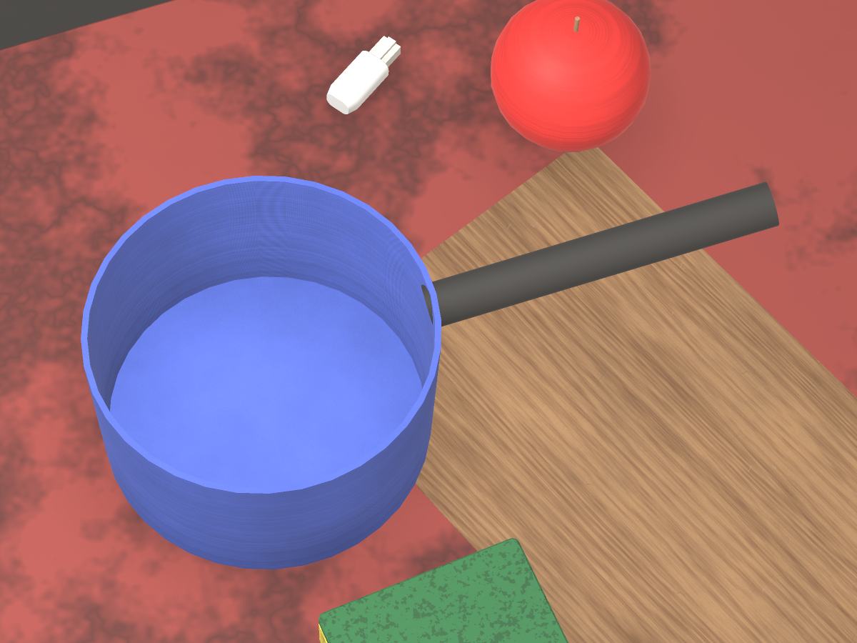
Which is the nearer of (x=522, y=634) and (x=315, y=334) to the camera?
(x=522, y=634)

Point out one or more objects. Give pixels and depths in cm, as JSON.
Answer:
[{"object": "plug", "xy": [363, 76], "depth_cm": 139.2}]

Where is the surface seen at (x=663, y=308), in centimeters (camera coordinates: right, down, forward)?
(12.1, -0.7, 134.5)

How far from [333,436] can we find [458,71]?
0.232 meters

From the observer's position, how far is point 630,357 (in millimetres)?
1331

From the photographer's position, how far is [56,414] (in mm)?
1308

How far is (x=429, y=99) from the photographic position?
1.402 metres

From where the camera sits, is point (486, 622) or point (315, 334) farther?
point (315, 334)

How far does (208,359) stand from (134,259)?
79 mm

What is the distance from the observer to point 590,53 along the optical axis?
1327mm

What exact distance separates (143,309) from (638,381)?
0.254 metres

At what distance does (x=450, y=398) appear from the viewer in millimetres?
1317

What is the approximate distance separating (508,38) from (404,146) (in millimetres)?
87

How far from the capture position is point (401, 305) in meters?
1.299

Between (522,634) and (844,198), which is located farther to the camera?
(844,198)

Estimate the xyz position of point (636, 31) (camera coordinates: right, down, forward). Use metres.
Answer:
(0.108, -0.150, 1.350)

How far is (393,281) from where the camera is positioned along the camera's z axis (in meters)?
1.290

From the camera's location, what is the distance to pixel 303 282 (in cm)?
134.2
